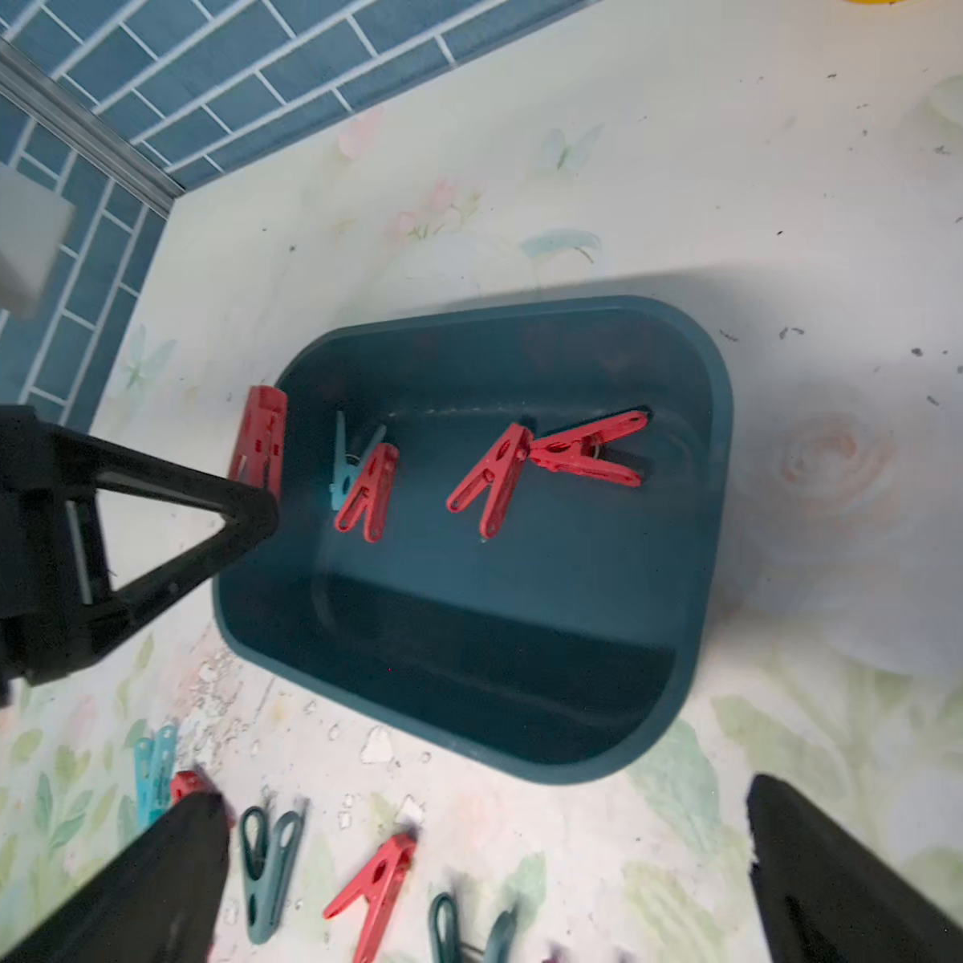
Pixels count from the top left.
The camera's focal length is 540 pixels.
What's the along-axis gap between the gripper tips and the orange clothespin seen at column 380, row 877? The orange clothespin seen at column 380, row 877: 9.0 cm.
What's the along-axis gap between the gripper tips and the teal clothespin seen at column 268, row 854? The teal clothespin seen at column 268, row 854: 11.1 cm.
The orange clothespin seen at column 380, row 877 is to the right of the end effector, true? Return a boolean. False
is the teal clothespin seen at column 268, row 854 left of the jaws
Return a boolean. True
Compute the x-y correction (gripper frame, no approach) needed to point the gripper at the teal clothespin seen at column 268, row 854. Move 10.7 cm left and 19.1 cm down.
